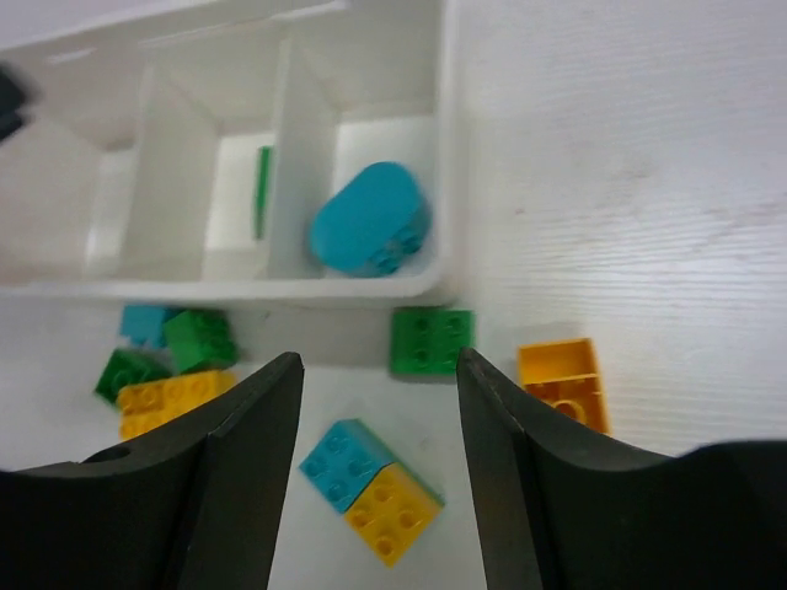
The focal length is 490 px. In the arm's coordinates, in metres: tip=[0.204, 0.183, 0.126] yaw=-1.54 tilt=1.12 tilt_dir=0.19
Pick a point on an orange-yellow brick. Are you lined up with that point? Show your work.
Orange-yellow brick: at (561, 382)
Going straight down, the gripper lands at: (447, 377)
Offset right in the picture ≈ 0.051 m
Offset up in the picture ≈ -0.006 m
Picture right, in the arm's axes = (cos(yaw), sin(yaw)) = (cos(-1.54), sin(-1.54)) = (0.031, -1.000)
Picture up, in the arm's axes = (-sin(yaw), cos(yaw)) = (1.000, 0.031)
Move = offset right × picture right + offset up × picture up = 0.051 × (0.031, -1.000) + (-0.006) × (1.000, 0.031) = (-0.004, -0.051) m
Goal = tip + move = (0.204, 0.183) + (-0.004, -0.051) = (0.200, 0.132) m
Distance to move = √((-0.004)² + (-0.051)²) = 0.051 m
Lined up (within 0.02 m)? 0.051 ≥ 0.02, so no
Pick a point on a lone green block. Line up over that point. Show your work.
Lone green block: at (432, 341)
Going straight down, the gripper lands at: (447, 377)
Offset right in the picture ≈ -0.007 m
Offset up in the picture ≈ 0.017 m
Picture right, in the arm's axes = (cos(yaw), sin(yaw)) = (cos(-1.54), sin(-1.54)) = (0.031, -1.000)
Picture up, in the arm's axes = (-sin(yaw), cos(yaw)) = (1.000, 0.031)
Move = offset right × picture right + offset up × picture up = -0.007 × (0.031, -1.000) + 0.017 × (1.000, 0.031) = (0.017, 0.008) m
Goal = tip + move = (0.204, 0.183) + (0.017, 0.008) = (0.221, 0.191) m
Distance to move = √(0.017² + 0.008²) = 0.019 m
Lined up before moving (within 0.02 m)? 0.019 < 0.02, so yes
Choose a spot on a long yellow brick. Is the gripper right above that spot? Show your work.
Long yellow brick: at (172, 400)
Going straight down, the gripper lands at: (447, 377)
Offset right in the picture ≈ -0.144 m
Offset up in the picture ≈ -0.009 m
Picture right, in the arm's axes = (cos(yaw), sin(yaw)) = (cos(-1.54), sin(-1.54)) = (0.031, -1.000)
Picture up, in the arm's axes = (-sin(yaw), cos(yaw)) = (1.000, 0.031)
Move = offset right × picture right + offset up × picture up = -0.144 × (0.031, -1.000) + (-0.009) × (1.000, 0.031) = (-0.013, 0.144) m
Goal = tip + move = (0.204, 0.183) + (-0.013, 0.144) = (0.191, 0.327) m
Distance to move = √((-0.013)² + 0.144²) = 0.145 m
Lined up (within 0.02 m)? 0.145 ≥ 0.02, so no
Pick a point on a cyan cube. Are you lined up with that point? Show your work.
Cyan cube: at (148, 323)
Going straight down, the gripper lands at: (447, 377)
Offset right in the picture ≈ -0.172 m
Offset up in the picture ≈ 0.034 m
Picture right, in the arm's axes = (cos(yaw), sin(yaw)) = (cos(-1.54), sin(-1.54)) = (0.031, -1.000)
Picture up, in the arm's axes = (-sin(yaw), cos(yaw)) = (1.000, 0.031)
Move = offset right × picture right + offset up × picture up = -0.172 × (0.031, -1.000) + 0.034 × (1.000, 0.031) = (0.029, 0.173) m
Goal = tip + move = (0.204, 0.183) + (0.029, 0.173) = (0.233, 0.356) m
Distance to move = √(0.029² + 0.173²) = 0.175 m
Lined up (within 0.02 m)? 0.175 ≥ 0.02, so no
